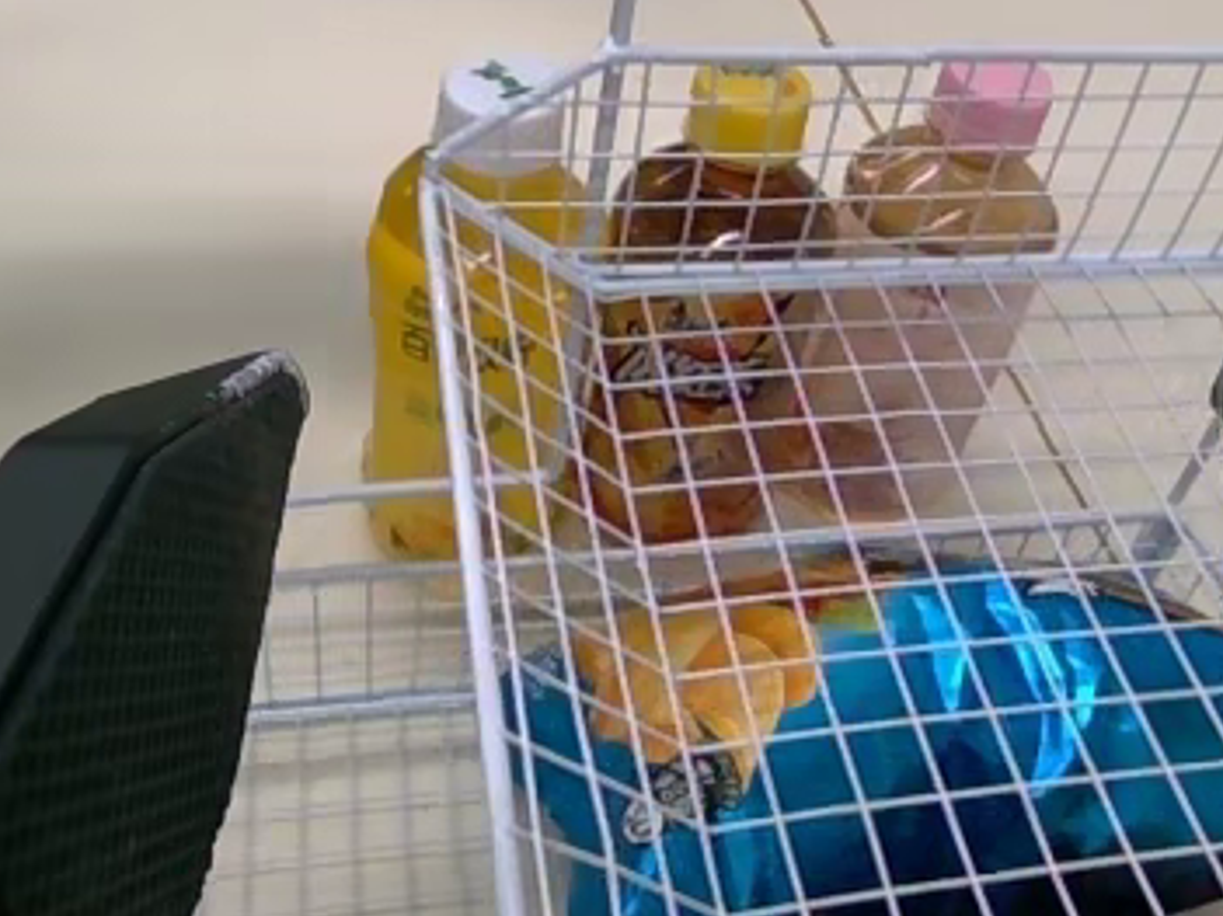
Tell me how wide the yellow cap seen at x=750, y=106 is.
29 mm
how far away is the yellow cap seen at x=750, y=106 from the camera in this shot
330 mm
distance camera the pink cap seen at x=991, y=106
346 mm
